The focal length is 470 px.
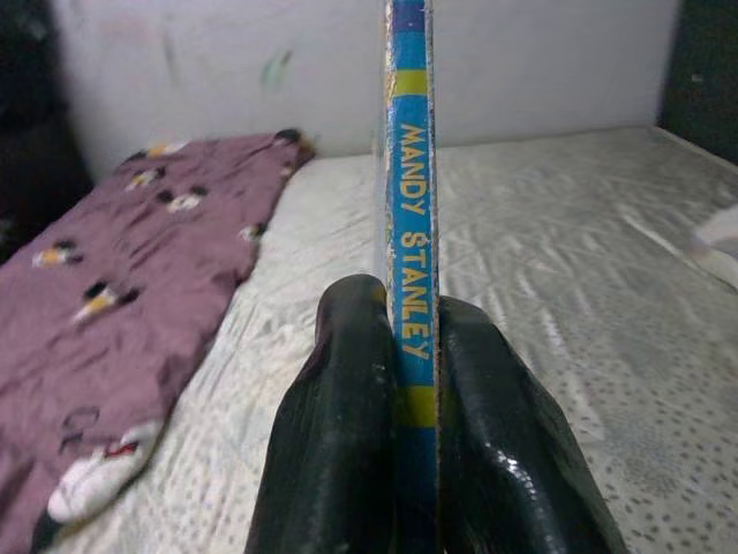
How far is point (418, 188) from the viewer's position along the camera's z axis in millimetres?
77

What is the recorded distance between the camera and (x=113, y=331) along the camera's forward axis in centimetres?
73.7

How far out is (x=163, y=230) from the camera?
1056 mm

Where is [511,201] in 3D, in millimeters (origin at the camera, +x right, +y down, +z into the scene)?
(304, -170, 1038)

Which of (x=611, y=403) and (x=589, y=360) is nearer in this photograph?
(x=611, y=403)

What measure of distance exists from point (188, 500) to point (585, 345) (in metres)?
0.521

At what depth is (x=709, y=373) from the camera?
0.571 metres

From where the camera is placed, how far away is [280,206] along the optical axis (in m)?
1.160

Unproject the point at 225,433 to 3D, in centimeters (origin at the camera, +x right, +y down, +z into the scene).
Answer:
(-18.1, 18.9, 57.1)

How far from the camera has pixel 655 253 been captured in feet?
2.653

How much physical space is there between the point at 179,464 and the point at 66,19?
4.433ft

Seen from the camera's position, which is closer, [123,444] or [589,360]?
[123,444]

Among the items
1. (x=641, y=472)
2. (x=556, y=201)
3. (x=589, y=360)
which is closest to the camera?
(x=641, y=472)

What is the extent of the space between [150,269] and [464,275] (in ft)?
1.982

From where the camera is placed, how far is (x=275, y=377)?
643 millimetres

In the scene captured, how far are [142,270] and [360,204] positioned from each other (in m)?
0.490

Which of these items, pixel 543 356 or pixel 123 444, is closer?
pixel 123 444

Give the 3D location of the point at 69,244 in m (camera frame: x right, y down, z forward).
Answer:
(-0.690, -0.078, 1.058)

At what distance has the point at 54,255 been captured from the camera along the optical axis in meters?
1.025

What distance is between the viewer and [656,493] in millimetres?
449

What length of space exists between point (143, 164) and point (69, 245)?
411mm

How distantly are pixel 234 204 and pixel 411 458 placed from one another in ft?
3.756

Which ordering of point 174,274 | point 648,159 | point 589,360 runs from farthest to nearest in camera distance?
point 648,159, point 174,274, point 589,360
